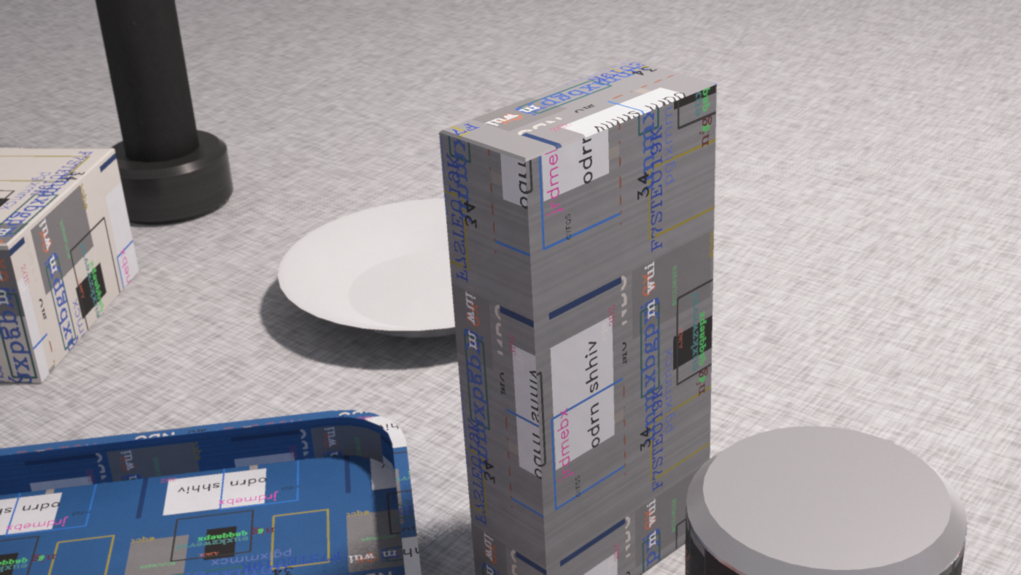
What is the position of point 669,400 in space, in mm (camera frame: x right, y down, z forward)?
(55, 39, 464)

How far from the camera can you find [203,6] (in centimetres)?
123.4

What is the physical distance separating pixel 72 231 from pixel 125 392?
0.093 meters

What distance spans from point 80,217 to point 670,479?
0.345 m

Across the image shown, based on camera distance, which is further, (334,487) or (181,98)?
(181,98)

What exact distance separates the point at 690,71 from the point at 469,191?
62.1 centimetres

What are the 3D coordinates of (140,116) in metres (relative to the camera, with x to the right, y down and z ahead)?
(-0.214, -0.099, 0.772)

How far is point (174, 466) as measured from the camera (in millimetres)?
551

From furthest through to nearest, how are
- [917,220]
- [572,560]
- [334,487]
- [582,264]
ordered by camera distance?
[917,220] → [334,487] → [572,560] → [582,264]

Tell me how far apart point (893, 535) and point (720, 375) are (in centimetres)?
30.1

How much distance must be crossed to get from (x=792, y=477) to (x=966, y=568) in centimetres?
18.7

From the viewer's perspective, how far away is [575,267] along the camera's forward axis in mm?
407

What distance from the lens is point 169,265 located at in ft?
2.429

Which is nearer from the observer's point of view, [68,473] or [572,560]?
[572,560]

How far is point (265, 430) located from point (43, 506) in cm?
9.3

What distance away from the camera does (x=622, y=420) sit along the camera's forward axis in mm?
448

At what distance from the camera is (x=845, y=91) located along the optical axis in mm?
934

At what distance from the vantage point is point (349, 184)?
0.830 m

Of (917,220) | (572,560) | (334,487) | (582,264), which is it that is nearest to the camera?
(582,264)

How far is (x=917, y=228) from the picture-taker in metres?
0.732

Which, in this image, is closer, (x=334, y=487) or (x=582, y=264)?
(x=582, y=264)

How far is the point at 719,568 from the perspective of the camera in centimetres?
30.9

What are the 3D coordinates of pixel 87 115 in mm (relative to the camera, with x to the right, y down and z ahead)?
(-308, -125, 975)
